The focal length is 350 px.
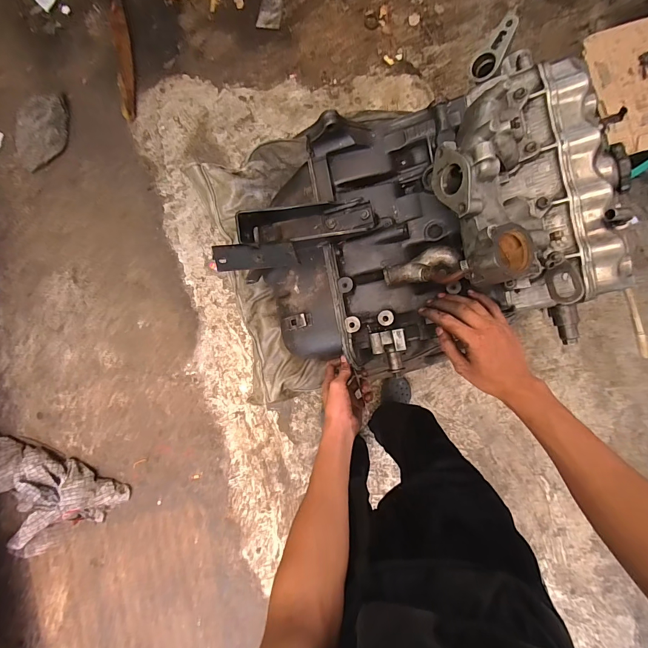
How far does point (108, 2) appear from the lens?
119.2cm

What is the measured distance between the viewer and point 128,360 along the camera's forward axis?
119.5cm

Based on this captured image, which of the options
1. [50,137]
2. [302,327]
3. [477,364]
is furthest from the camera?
[50,137]

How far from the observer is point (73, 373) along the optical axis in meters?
1.184

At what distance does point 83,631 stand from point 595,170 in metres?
1.826

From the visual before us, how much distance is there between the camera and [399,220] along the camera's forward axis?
1.747ft

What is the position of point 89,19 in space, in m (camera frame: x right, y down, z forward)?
(-0.815, -1.055, 1.206)

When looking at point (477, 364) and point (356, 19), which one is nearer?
point (477, 364)

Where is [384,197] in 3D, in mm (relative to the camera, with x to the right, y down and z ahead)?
(92, -193, 543)

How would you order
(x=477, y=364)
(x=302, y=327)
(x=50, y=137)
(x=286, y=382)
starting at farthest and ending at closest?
(x=50, y=137), (x=286, y=382), (x=302, y=327), (x=477, y=364)

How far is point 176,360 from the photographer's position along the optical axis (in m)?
1.201

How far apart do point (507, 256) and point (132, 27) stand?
4.964 ft

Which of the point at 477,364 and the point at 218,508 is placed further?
the point at 218,508

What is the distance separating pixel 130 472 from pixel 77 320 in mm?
549

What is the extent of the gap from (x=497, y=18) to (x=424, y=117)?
1.106m

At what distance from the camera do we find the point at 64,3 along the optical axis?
1.206 m

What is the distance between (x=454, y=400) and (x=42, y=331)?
4.765 feet

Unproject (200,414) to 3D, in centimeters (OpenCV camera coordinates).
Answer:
(-42.6, 31.2, 120.0)

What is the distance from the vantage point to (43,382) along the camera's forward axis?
46.54 inches

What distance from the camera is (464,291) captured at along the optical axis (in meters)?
0.490

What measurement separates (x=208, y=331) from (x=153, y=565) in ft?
2.678

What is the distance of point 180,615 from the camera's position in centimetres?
116.5

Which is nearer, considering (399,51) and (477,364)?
(477,364)
